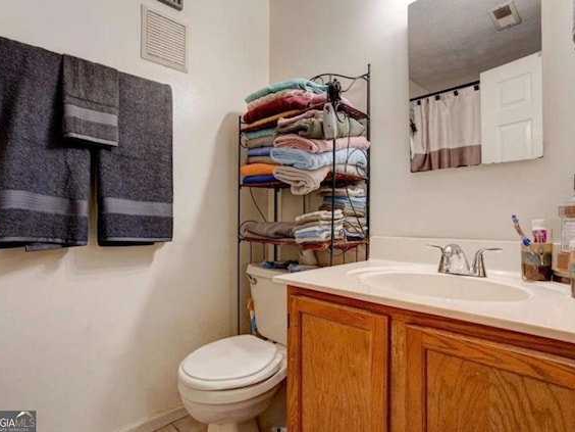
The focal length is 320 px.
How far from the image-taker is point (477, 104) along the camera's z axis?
1117 mm

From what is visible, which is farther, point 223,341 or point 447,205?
point 223,341

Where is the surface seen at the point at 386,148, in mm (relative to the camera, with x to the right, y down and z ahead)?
(433, -293, 1389)

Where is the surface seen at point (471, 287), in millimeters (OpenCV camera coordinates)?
(575, 223, 987)

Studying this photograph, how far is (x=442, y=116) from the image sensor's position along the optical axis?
120 centimetres

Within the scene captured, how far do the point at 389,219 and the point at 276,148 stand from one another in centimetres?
57

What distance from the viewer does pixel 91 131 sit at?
1.20 m

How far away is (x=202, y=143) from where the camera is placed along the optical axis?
1648 mm

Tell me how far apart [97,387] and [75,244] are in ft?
1.97

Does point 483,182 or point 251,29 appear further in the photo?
point 251,29

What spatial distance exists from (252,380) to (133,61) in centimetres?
139

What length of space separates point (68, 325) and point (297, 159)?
1.08m

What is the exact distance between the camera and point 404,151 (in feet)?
4.37

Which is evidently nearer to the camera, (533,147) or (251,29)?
(533,147)

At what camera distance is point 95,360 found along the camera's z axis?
1325mm

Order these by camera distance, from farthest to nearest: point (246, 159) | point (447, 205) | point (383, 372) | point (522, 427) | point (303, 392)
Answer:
point (246, 159)
point (447, 205)
point (303, 392)
point (383, 372)
point (522, 427)

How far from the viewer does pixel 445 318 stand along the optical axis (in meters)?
0.69

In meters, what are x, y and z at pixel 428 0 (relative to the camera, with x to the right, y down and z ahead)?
(0.55, -0.84, 1.24)

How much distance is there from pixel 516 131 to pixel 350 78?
0.76 metres

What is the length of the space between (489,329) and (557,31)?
961 millimetres

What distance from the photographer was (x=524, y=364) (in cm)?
58

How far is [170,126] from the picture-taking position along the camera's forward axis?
58.4 inches

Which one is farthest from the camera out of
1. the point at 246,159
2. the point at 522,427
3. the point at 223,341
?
the point at 246,159
